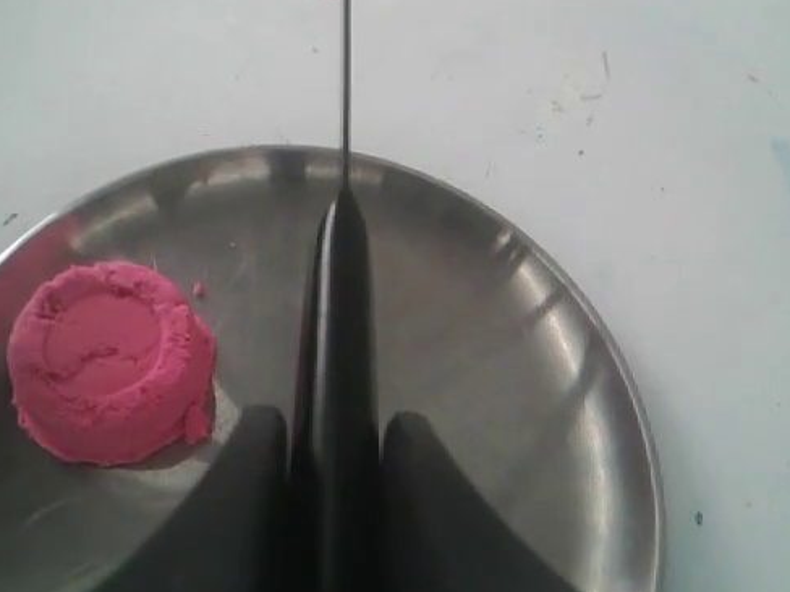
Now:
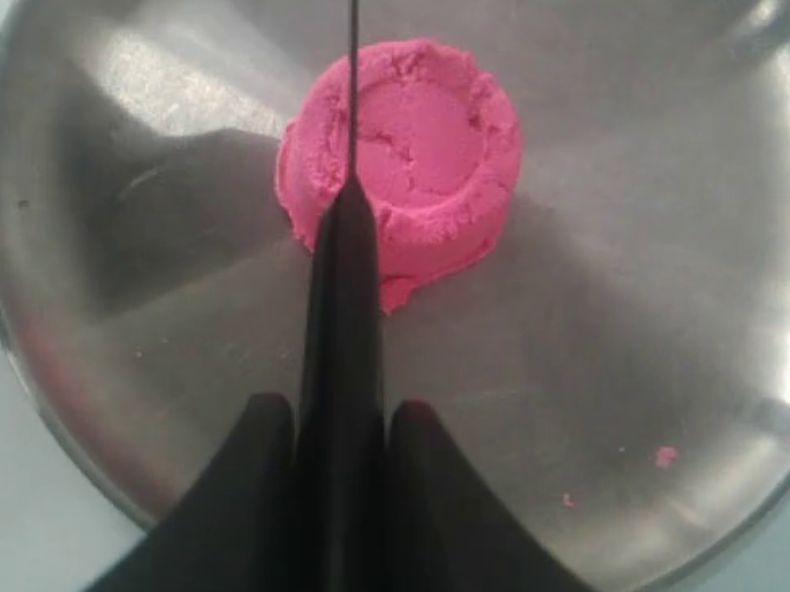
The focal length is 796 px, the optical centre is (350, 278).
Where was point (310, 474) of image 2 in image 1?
on the gripper
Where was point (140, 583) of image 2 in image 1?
on the gripper
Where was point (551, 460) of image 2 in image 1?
out of view
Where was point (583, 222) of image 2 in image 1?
hidden
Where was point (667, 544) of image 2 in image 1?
out of view
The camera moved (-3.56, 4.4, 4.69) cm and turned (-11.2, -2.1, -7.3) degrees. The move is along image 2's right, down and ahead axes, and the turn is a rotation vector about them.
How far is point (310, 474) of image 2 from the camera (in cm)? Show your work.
In image 1: it moves with the camera, so can't triangulate
Depth by eye ≈ 11.4 cm
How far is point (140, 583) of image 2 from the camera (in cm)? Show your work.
In image 1: it moves with the camera, so can't triangulate
Depth by eye ≈ 7.3 cm
